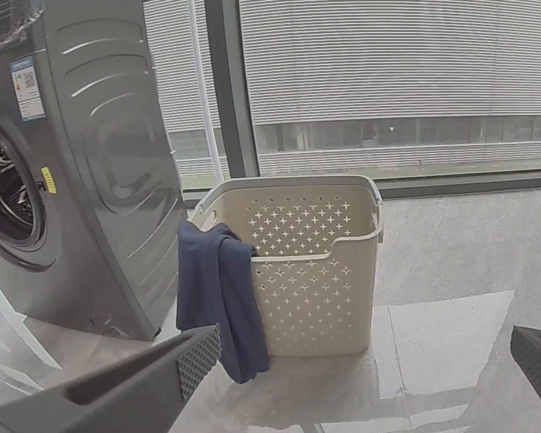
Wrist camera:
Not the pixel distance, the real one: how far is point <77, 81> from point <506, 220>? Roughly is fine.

136 cm.

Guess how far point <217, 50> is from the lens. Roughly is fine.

99 cm.

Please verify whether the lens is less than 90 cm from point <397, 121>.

No.

